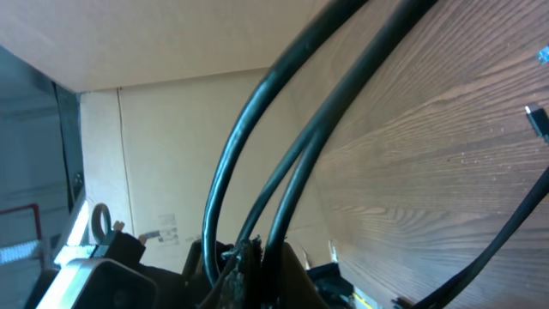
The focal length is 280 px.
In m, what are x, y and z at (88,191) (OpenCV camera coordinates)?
(-0.657, 0.139, 0.989)

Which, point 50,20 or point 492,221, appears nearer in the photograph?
point 492,221

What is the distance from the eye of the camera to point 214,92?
106.2 centimetres

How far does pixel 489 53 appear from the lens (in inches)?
11.79

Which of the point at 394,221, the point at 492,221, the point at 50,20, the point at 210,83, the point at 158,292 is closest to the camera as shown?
the point at 158,292

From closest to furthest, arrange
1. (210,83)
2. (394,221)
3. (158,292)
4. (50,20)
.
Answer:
1. (158,292)
2. (394,221)
3. (50,20)
4. (210,83)

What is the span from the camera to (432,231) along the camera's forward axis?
0.455 m

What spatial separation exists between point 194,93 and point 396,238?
0.837 meters

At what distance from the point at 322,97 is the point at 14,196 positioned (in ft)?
11.436

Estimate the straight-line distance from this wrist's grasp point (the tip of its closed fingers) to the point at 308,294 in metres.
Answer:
0.036

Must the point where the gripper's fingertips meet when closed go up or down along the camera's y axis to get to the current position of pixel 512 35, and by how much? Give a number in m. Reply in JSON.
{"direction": "up", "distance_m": 0.151}

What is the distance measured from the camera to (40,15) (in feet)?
1.987

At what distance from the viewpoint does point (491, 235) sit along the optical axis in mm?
347

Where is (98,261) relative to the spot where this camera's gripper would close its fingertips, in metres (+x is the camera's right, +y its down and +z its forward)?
(-0.077, 0.013, 0.028)

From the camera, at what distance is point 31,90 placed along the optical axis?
9.563 ft

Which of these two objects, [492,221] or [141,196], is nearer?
[492,221]

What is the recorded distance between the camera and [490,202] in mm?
339

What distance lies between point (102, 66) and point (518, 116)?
0.991 m

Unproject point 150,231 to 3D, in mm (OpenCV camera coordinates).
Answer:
(-432, 278, 985)

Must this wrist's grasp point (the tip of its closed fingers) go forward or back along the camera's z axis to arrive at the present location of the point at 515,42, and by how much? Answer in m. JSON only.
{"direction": "forward", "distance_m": 0.178}

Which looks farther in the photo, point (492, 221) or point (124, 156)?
point (124, 156)

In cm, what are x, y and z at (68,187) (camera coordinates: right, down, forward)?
(-213.7, 36.1, 288.9)

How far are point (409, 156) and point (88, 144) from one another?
1053 mm

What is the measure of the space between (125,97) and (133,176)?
11.65 inches

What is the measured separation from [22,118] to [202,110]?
2.996 meters

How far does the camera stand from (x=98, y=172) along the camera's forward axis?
1000 mm

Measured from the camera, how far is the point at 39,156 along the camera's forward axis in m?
2.882
